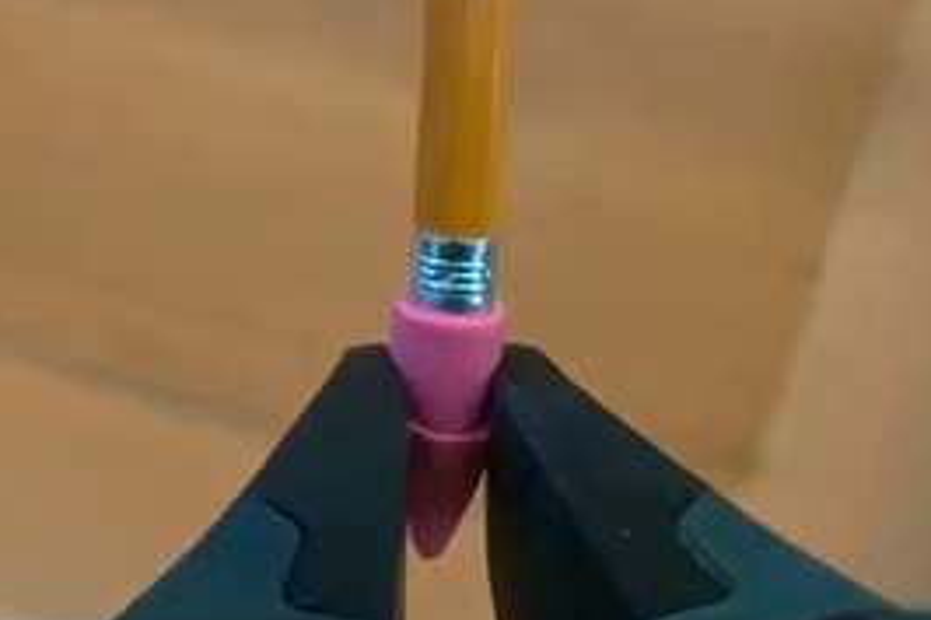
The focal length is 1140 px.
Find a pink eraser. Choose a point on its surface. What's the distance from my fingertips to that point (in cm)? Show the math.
Where the fingertips would meet: at (453, 400), depth ~ 10.9 cm
Pink eraser: at (449, 345), depth ~ 9.8 cm
Ahead = object depth - fingertip depth = 9.8 - 10.9 = -1.1 cm
Right of the fingertips ~ -0.1 cm
Down from the fingertips ~ -0.7 cm
Distance = sqrt(ahead**2 + right**2 + down**2) = sqrt((-1.1)**2 + (-0.1)**2 + (-0.7)**2) = 1.3 cm
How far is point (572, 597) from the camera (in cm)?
7.8
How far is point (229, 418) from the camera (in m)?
0.19
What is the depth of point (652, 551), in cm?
6.9
